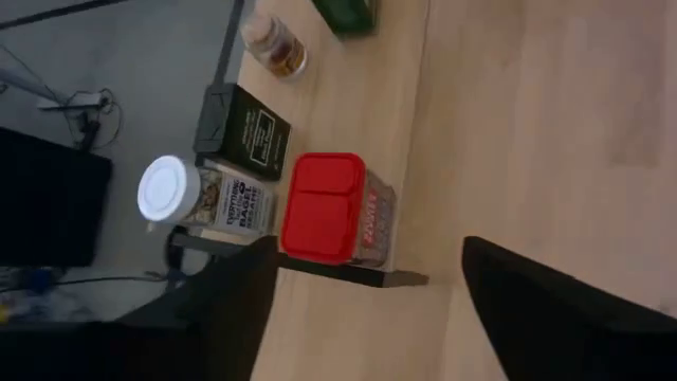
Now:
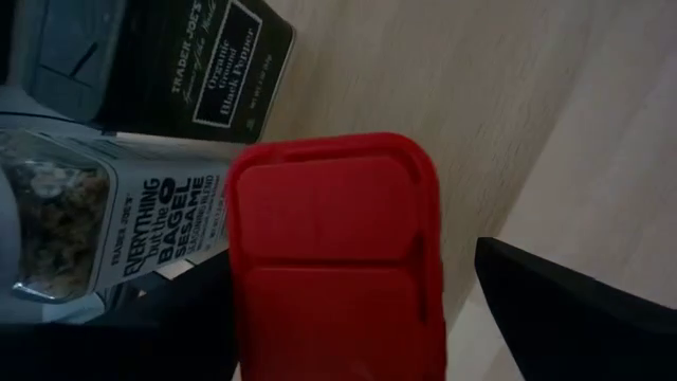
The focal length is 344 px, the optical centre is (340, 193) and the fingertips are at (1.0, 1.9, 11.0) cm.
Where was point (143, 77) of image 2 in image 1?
[233, 137]
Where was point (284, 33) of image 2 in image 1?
[285, 125]
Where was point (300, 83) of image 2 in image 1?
[297, 147]
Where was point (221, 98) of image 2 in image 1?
[261, 151]
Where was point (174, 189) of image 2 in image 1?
[244, 188]
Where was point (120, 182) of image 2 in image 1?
[226, 178]
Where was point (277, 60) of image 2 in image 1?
[284, 137]
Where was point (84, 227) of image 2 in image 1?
[214, 192]
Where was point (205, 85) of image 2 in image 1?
[254, 143]
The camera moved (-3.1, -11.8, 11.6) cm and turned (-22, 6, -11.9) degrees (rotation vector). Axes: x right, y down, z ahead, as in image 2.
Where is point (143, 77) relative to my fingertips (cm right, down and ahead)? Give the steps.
Match in image 1: (233, 137)
Lens distortion: small
Without the rotation = (233, 137) rotated by (22, -6, 11.9) degrees = (202, -53)
Disparity in y = -53 − 77 = -130 px
Pixels from centre = -53 − 193 = -246 px
Depth = (focal length × move down − pixels from centre × move ahead) / disparity = (344 × (-11.8) − (-246) × 11.6) / (-130) = (-4059.2 − (-2853.6)) / (-130) = -1205.6 / (-130) = 9.3 cm
Right of the camera = (x − centre x) × depth / focal length = (143 − 340) × 9.3 / 344 = -5.3 cm
Down from the camera = (y − centre y) × depth / focal length = (77 − 193) × 9.3 / 344 = -3.1 cm
Offset = (right, down, depth) − fingertips = (-5.3, -3.1, 9.3) − (1.0, 1.9, 11.0) = (-6.3, -5.0, -1.7) cm
Would closing now pinch that exact spot? no
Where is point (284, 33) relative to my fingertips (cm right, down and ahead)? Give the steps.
Match in image 1: (285, 125)
Lens distortion: small
Without the rotation = (285, 125) rotated by (22, -6, 11.9) degrees = (268, -52)
Disparity in y = -52 − 33 = -85 px
Pixels from centre = -52 − 193 = -245 px
Depth = (focal length × move down − pixels from centre × move ahead) / disparity = (344 × (-11.8) − (-245) × 11.6) / (-85) = (-4059.2 − (-2842)) / (-85) = -1217.2 / (-85) = 14.3 cm
Right of the camera = (x − centre x) × depth / focal length = (284 − 340) × 14.3 / 344 = -2.3 cm
Down from the camera = (y − centre y) × depth / focal length = (33 − 193) × 14.3 / 344 = -6.7 cm
Offset = (right, down, depth) − fingertips = (-2.3, -6.7, 14.3) − (1.0, 1.9, 11.0) = (-3.3, -8.6, 3.3) cm
Would closing now pinch that exact spot? no
